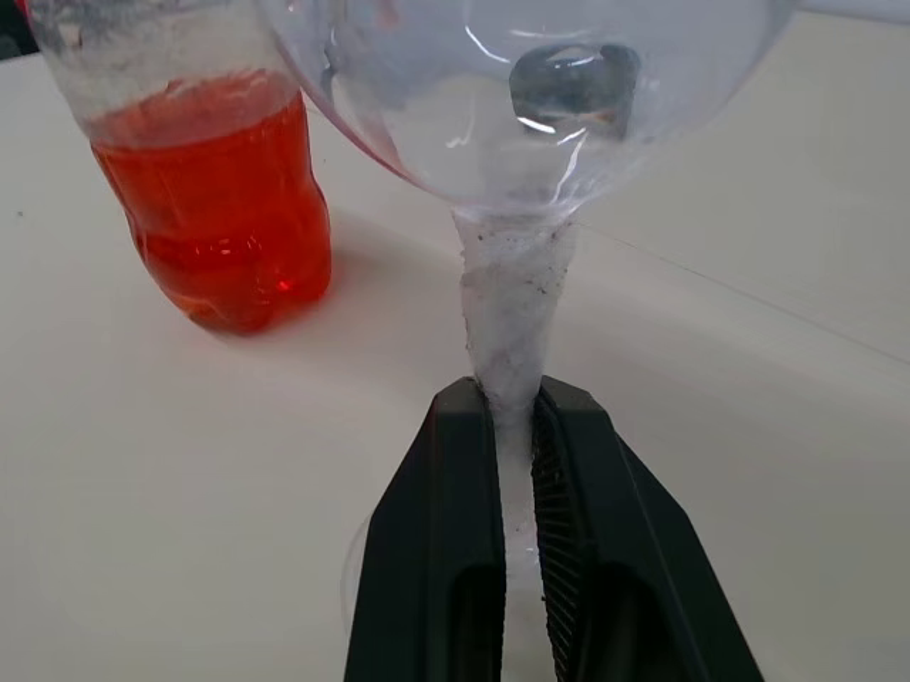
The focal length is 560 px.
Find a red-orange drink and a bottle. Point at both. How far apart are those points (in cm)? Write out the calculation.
Red-orange drink: pixel (206, 166), depth ≈ 15.9 cm
Bottle: pixel (181, 91), depth ≈ 14.6 cm
Offset in the image plane ≈ 1.6 cm
Depth offset = 15.9 − 14.6 = 1.3 cm
Distance = √(offset in the image plane² + depth offset²) = √(1.6² + 1.3²) = 2.1 cm
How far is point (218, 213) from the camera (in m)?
0.168
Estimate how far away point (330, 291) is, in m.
0.221
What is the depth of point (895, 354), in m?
0.181
